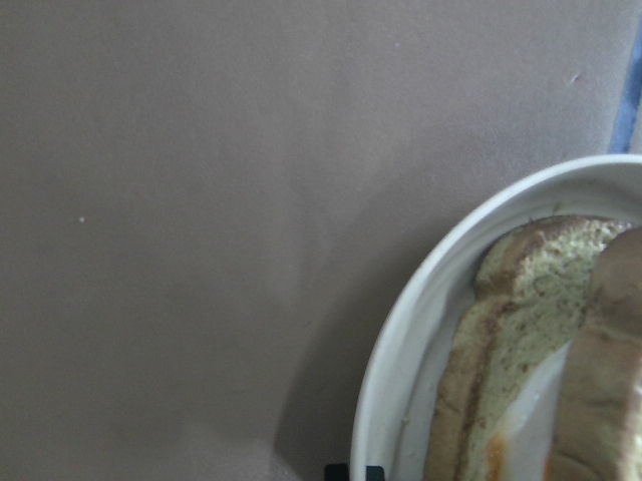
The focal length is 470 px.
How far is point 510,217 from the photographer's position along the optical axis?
0.160m

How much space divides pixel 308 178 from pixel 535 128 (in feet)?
0.286

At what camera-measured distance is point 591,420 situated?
0.112m

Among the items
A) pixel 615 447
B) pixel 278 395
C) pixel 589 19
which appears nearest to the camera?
pixel 615 447

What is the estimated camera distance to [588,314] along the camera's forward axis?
0.124 m

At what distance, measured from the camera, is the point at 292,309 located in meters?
0.150

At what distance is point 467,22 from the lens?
6.25 inches

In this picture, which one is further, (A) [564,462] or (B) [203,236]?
(B) [203,236]

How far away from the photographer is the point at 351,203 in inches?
6.01

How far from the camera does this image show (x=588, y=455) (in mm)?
110

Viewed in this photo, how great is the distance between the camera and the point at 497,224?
159 mm

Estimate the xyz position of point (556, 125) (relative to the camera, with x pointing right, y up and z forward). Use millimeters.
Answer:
(87, 43, 172)

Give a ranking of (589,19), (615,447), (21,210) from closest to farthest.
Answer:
(615,447) → (21,210) → (589,19)

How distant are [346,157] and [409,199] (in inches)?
1.04

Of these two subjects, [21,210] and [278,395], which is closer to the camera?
[21,210]

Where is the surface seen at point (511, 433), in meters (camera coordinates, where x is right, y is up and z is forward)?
(0.052, -0.052, 0.128)

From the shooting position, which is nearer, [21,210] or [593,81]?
[21,210]

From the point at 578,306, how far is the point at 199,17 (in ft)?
0.458

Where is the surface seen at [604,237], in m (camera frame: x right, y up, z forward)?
(0.090, 0.002, 0.149)

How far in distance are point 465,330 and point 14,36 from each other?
0.506 ft

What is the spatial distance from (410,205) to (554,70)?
0.075m

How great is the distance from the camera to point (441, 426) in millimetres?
146
